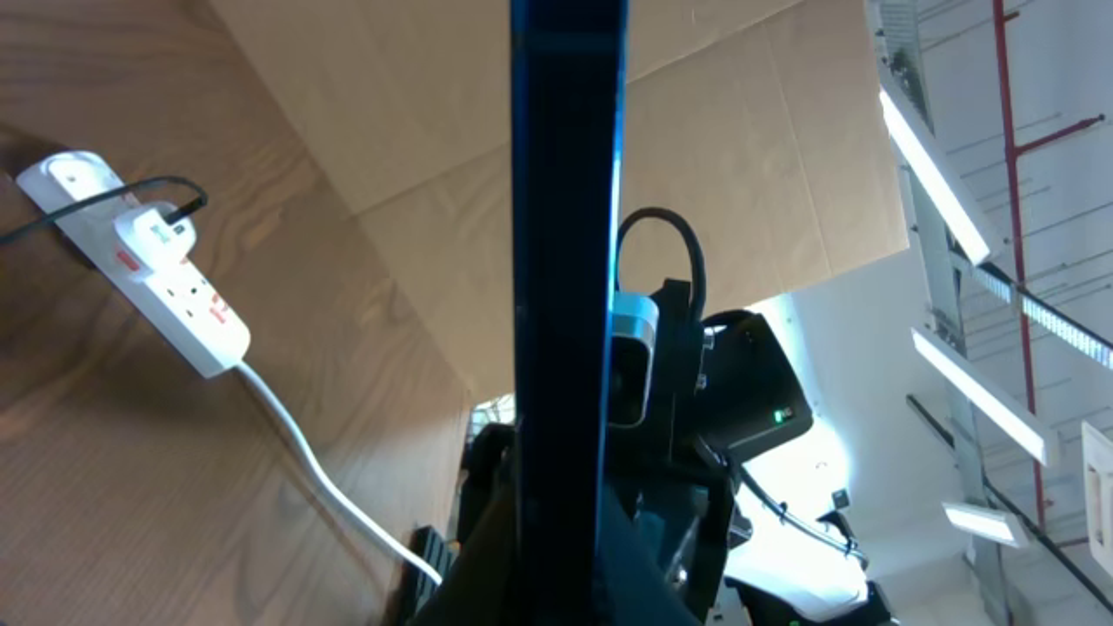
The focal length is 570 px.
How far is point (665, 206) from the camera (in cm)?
87.9
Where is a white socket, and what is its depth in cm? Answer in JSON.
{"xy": [150, 270], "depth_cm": 44.0}
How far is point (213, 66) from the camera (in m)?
0.704
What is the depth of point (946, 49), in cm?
280.8
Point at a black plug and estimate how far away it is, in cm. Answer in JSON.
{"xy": [190, 207], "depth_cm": 46.1}
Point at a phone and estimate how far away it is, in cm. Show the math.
Location: (566, 263)
Opposite edges: (515, 313), (609, 313)
Apparent span = 609 - 515 = 94 px
Real span ~ 1.0 cm
Distance = focal length * real span / apparent span = 570 * 1.0 / 94 = 6.1 cm
